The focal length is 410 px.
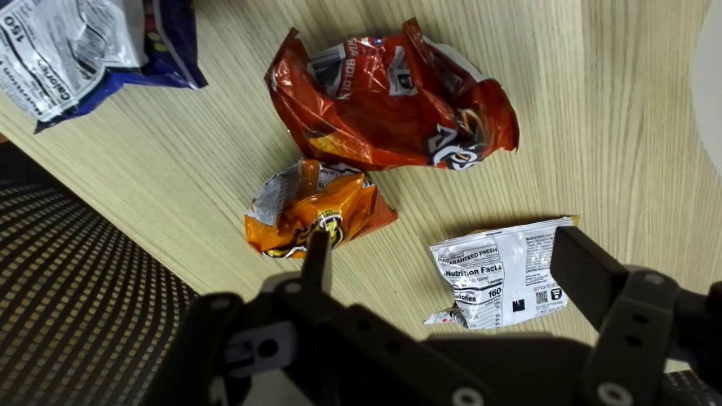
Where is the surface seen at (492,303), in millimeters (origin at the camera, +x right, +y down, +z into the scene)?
(102, 84, 330)

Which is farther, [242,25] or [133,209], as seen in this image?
[133,209]

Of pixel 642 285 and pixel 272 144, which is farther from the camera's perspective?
pixel 272 144

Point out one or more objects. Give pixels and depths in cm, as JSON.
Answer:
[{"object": "red bag", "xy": [389, 110], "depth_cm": 22.7}, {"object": "white packet", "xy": [499, 276], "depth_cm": 32.3}, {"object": "blue bag", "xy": [96, 57], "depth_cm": 18.6}, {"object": "orange packet", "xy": [316, 209], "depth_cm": 24.2}]

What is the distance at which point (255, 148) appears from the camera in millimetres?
295

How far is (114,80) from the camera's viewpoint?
0.645 ft

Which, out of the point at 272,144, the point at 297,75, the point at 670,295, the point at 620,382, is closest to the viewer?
the point at 620,382

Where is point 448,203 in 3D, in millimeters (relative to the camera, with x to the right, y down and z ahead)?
(66, 4, 327)

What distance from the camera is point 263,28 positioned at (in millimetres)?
238

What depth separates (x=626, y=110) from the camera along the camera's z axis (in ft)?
0.880

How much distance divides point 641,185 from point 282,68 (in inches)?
10.83

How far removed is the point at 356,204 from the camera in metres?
0.252

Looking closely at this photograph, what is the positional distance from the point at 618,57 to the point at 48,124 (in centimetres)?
32.6

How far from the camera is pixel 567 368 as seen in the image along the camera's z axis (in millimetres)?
83

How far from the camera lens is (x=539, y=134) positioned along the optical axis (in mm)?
282

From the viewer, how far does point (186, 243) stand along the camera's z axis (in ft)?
1.205

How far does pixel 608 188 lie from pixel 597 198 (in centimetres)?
1.1

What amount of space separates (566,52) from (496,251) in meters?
0.152
